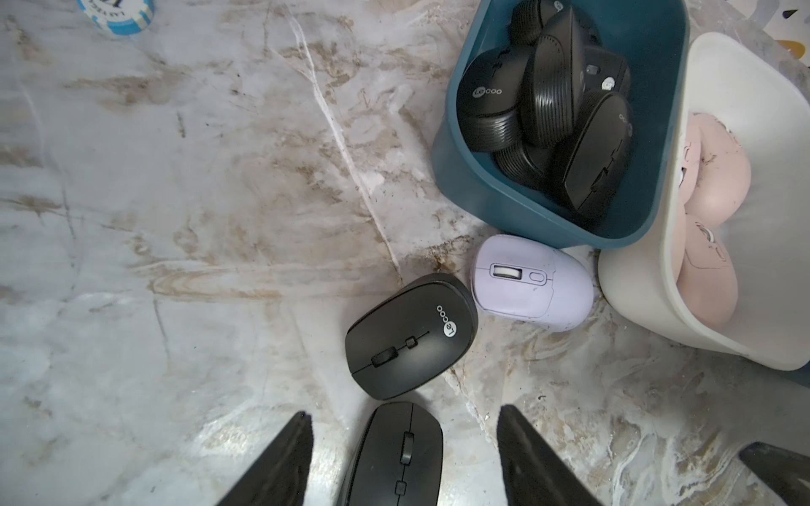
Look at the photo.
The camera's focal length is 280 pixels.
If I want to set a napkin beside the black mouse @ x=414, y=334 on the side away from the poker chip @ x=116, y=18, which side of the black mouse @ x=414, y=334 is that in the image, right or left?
right
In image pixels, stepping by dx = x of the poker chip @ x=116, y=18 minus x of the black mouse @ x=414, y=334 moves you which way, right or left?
left
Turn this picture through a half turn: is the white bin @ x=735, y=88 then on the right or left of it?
left
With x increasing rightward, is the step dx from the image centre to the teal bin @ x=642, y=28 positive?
yes
